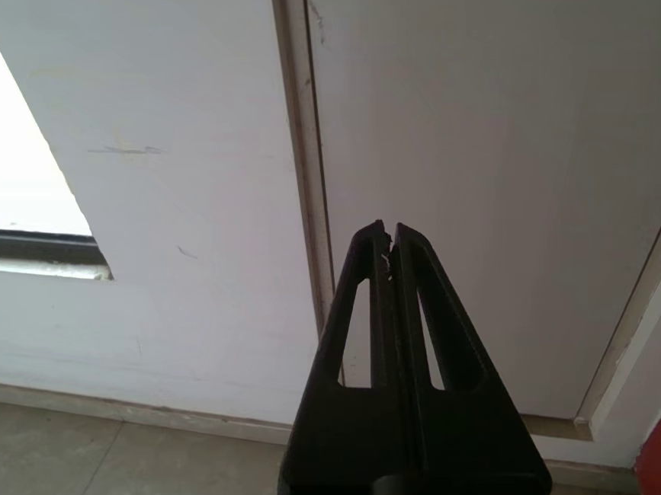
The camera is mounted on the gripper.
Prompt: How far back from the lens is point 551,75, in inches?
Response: Around 24.1 inches.

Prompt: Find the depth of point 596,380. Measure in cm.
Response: Around 92.4 centimetres.

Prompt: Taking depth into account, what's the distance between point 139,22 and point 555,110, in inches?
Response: 21.3 inches or so.

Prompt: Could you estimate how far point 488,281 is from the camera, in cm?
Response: 83.5 centimetres from the camera.

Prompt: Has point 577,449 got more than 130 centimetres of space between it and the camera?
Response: No.

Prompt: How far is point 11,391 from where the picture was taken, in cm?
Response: The camera is 133.8 centimetres from point 11,391.

